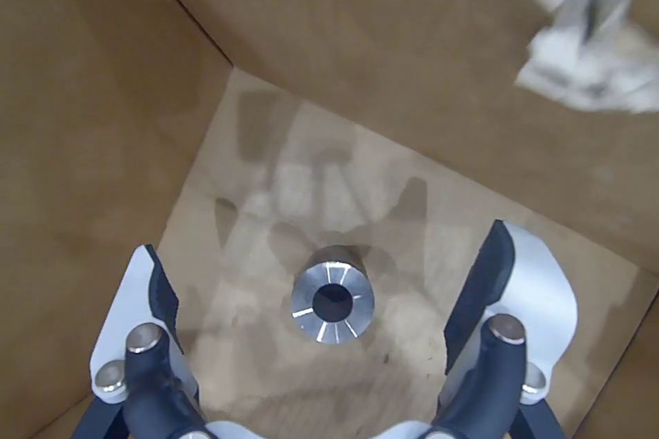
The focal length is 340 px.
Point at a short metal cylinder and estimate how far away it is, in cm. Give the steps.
Pixel: (332, 298)
Opposite edges: (292, 294), (373, 294)
Size in pixels = 373 - 292 = 81 px
True size ≈ 3.7 cm
Distance from the camera = focal length · true size / size in pixels = 340 · 3.7 / 81 = 15.5 cm
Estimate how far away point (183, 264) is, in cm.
20.9
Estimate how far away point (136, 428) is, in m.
0.070
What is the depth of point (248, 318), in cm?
20.7
